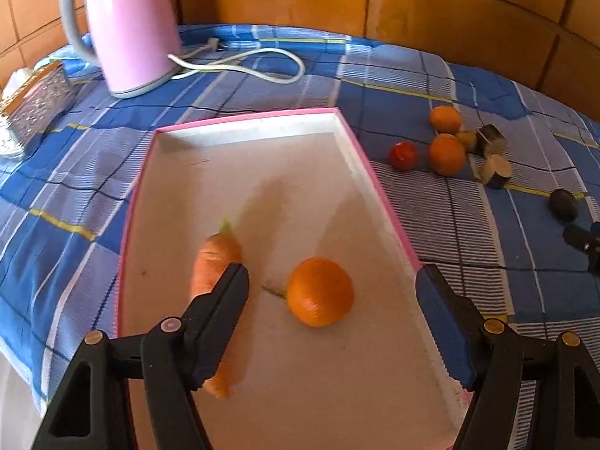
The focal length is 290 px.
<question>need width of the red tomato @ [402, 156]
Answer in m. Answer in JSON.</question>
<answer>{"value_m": 0.028}</answer>
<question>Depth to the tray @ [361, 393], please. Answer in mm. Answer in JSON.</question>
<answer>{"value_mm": 138}</answer>
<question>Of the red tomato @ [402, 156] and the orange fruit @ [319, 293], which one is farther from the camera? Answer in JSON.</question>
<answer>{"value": "red tomato"}</answer>
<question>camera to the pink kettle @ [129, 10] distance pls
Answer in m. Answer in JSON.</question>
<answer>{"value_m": 0.268}</answer>
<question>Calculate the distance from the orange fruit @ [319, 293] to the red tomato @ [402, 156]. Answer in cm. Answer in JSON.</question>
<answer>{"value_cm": 16.4}</answer>
